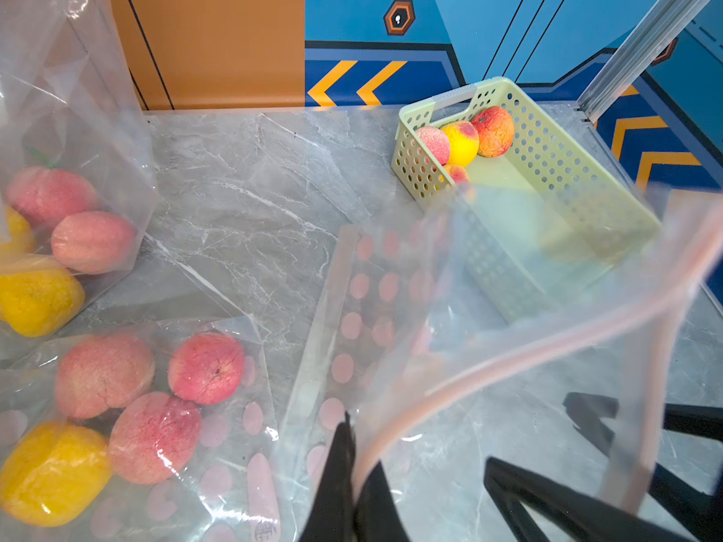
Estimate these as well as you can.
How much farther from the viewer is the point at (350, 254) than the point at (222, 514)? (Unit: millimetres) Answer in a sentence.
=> Depth difference is 122 millimetres.
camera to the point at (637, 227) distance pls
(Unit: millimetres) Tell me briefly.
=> 388 millimetres, roughly.
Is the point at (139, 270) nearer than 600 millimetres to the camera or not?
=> yes
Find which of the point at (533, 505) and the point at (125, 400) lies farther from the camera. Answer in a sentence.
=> The point at (125, 400) is deeper.
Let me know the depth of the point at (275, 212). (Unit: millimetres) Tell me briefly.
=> 389 millimetres from the camera.
